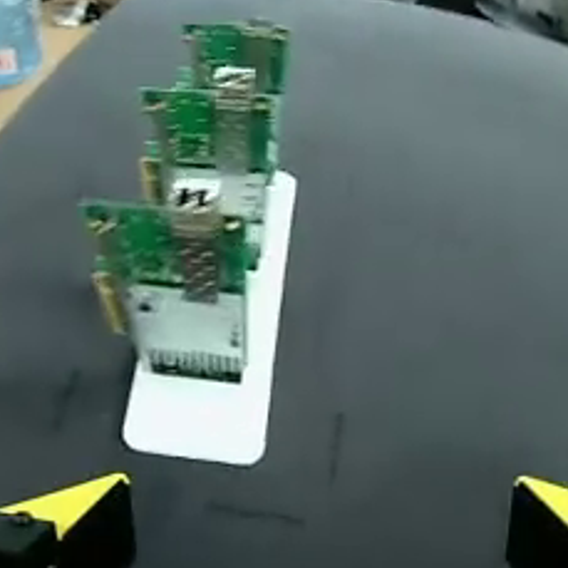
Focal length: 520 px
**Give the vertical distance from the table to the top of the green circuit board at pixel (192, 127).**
around 14.7 cm

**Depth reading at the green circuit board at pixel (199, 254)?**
around 18.8 cm

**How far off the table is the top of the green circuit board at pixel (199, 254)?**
around 15.2 cm

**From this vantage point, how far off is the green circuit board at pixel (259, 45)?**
around 27.4 cm

